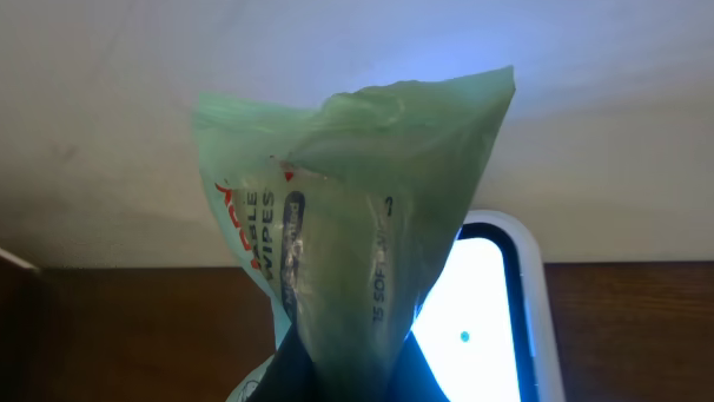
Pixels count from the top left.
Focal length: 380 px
<question>Which of point [32, 151] and the scanner located at [490, 297] is the camera farther from?</question>
<answer>Comparing point [32, 151] with the scanner located at [490, 297], the object at greater depth is point [32, 151].</answer>
<question>What's the camera's distance to point [21, 283]?</question>
<answer>The distance between the camera and point [21, 283] comes out to 61.7 cm.</answer>
<question>point [80, 55] or point [500, 250] nearer to camera</question>
<answer>Between point [80, 55] and point [500, 250], the lens is nearest to point [500, 250].</answer>
<question>What's the camera's distance to point [577, 188]?</question>
<answer>The range from the camera to point [577, 188] is 18.7 cm.</answer>
<question>Give the depth of point [564, 66] relative to the camera.</question>
<answer>The z-distance from the camera to point [564, 66] is 14.5 cm.</answer>
